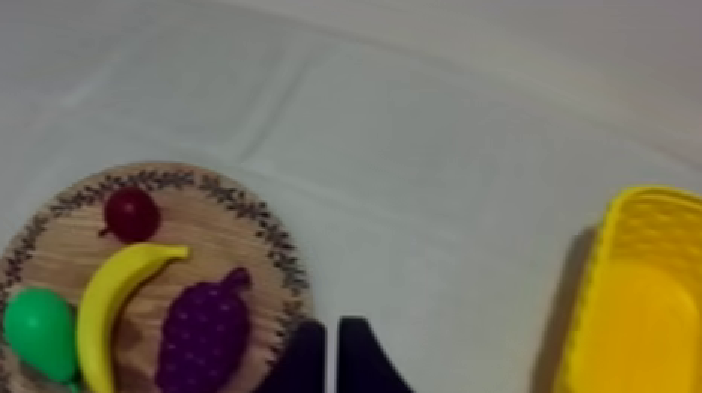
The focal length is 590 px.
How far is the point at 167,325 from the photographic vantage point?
1.378 ft

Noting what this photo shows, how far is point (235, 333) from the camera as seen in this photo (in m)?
0.426

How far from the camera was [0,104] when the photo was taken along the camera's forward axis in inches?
23.42

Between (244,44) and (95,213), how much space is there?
25.3 centimetres

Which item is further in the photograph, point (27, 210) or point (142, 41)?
point (142, 41)

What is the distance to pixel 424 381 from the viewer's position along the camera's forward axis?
0.445 m

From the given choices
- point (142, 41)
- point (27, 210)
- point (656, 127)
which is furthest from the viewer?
point (142, 41)

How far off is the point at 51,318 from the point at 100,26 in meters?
0.400

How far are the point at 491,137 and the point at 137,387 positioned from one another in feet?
1.327

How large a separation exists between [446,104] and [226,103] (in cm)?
22.6

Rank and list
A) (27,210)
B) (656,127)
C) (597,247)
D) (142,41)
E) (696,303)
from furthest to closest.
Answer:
(142,41), (656,127), (27,210), (696,303), (597,247)

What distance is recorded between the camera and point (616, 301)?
478mm

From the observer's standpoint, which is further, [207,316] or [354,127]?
[354,127]

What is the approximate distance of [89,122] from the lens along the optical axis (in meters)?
0.577

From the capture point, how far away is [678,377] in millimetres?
443

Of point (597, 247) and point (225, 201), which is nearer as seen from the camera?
point (597, 247)

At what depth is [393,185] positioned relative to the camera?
1.771ft

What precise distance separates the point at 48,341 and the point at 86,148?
0.741ft

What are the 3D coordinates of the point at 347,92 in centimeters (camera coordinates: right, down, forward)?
(-0.4, -10.7, 60.0)

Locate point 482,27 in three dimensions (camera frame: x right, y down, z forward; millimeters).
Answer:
(135, -175, 576)

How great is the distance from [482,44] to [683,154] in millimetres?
253

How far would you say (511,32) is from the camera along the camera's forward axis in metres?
0.565

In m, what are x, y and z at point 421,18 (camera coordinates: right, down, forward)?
(0.073, -0.188, 0.597)
